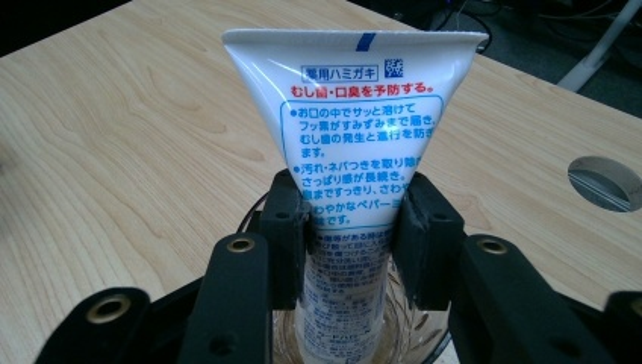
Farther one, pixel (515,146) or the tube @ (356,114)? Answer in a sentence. Given pixel (515,146) and the tube @ (356,114), the farther one from the lens is pixel (515,146).
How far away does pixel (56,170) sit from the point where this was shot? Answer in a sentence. In camera coordinates, pixel (56,170) has a depth of 10.7 inches.
